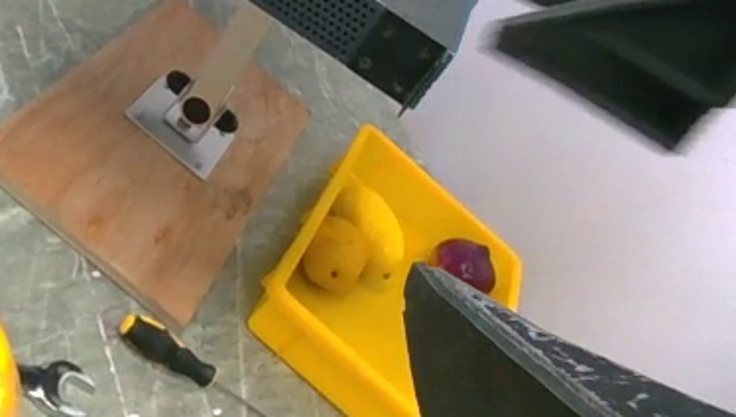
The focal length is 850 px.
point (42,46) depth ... 30.6 inches
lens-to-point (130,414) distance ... 23.2 inches
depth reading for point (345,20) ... 19.2 inches
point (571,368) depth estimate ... 4.0 inches
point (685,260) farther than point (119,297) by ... 13.4 inches
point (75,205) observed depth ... 26.1 inches
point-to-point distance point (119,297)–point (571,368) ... 23.3 inches
